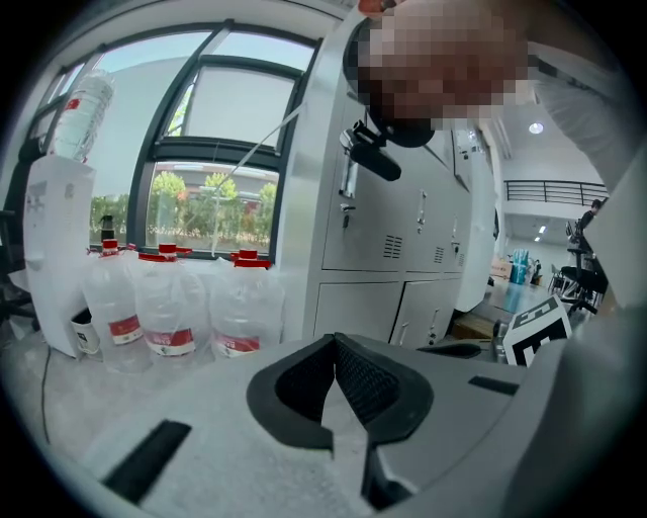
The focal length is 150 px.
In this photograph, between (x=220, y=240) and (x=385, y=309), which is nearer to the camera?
(x=385, y=309)

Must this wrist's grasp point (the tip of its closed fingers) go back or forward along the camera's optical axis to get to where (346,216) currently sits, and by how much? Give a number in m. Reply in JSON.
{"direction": "forward", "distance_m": 0.187}

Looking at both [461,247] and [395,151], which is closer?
[395,151]

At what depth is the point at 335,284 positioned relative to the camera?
346 mm

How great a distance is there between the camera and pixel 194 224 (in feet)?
2.384

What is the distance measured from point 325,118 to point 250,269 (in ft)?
1.550

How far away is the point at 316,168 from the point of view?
31.3 cm

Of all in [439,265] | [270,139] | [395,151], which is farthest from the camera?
[270,139]

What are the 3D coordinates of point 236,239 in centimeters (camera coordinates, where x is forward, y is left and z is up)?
(84.0, 55.4, 12.5)

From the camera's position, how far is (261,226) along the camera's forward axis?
0.884 m

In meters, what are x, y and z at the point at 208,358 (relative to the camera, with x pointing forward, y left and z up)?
(0.428, 0.446, -0.371)

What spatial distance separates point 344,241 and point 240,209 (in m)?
0.777

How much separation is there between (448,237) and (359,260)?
481mm

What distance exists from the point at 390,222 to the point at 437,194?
0.933 ft

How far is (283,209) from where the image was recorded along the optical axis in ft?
2.756

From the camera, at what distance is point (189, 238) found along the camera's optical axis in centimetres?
72.8

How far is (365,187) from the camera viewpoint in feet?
1.103

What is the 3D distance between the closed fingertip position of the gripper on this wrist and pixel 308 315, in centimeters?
23.7

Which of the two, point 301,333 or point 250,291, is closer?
point 301,333

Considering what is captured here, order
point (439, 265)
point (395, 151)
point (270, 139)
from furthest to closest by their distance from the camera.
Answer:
point (270, 139), point (439, 265), point (395, 151)

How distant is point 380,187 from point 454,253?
54.2 cm

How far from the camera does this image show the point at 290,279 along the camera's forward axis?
45.3 centimetres

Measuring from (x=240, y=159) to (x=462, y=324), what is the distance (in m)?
1.661

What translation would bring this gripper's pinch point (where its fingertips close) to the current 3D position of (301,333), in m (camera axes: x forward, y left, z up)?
(0.223, 0.068, -0.117)

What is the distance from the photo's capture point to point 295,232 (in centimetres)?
43.6

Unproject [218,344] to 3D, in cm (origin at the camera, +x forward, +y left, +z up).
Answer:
(41.4, 36.7, -28.6)

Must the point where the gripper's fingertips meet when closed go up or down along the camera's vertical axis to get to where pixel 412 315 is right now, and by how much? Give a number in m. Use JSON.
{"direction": "down", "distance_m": 0.147}
